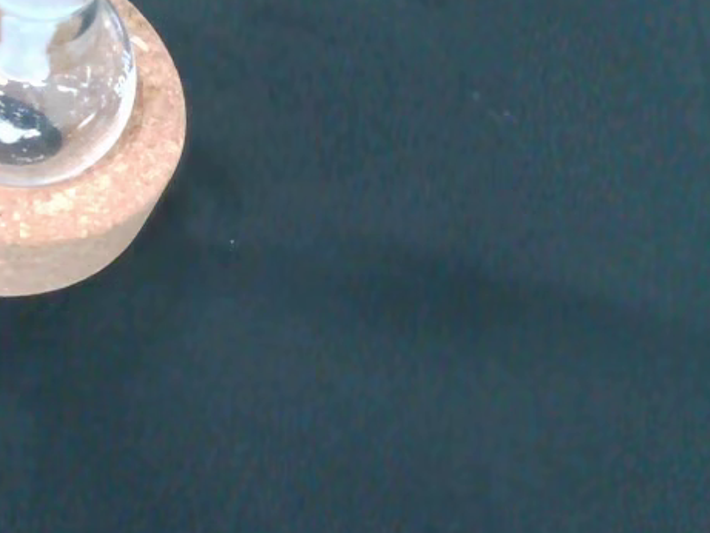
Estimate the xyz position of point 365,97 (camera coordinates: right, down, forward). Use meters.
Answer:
(0.003, -0.052, 0.294)

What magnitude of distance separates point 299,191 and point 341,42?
5.9 cm

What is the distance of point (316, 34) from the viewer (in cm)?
29.4

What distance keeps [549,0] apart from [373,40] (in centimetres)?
8.7

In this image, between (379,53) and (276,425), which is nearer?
(276,425)

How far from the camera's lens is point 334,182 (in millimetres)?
275

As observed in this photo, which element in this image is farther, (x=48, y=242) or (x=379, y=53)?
(x=379, y=53)

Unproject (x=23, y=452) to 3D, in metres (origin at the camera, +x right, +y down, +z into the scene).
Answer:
(-0.073, 0.041, 0.205)

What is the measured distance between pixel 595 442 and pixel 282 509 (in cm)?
10.4

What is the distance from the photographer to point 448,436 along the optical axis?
25.9 cm

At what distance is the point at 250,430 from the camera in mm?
232

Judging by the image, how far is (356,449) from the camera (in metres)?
0.24

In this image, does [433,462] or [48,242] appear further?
[433,462]

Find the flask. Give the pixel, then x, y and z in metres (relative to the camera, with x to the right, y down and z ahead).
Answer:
[11,63], at (-0.068, -0.040, 0.186)

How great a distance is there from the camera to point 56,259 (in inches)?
7.90

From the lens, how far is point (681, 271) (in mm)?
331

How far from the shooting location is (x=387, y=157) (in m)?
0.29

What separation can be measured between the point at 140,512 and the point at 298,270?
0.08 meters
